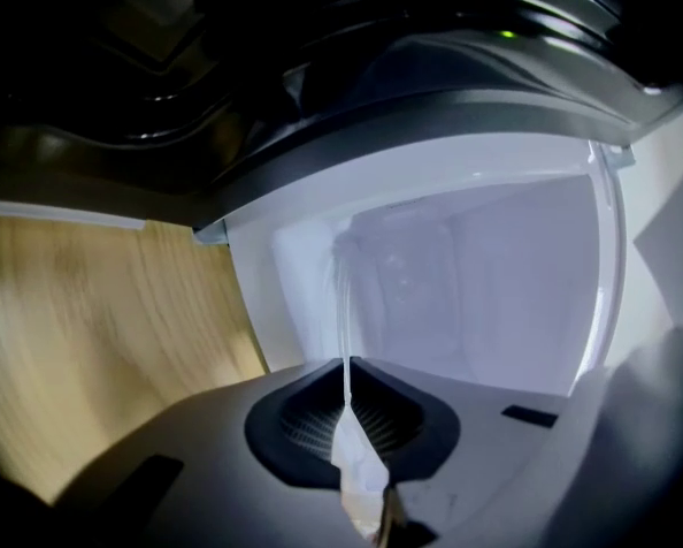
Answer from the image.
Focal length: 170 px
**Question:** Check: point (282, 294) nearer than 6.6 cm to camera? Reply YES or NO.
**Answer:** NO

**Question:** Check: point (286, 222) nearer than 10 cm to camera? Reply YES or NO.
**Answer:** YES

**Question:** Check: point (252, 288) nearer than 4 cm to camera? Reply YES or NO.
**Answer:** NO

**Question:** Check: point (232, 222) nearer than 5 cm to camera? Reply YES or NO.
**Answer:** NO

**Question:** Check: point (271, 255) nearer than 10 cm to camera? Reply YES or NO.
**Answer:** YES

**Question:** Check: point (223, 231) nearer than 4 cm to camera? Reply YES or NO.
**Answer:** NO

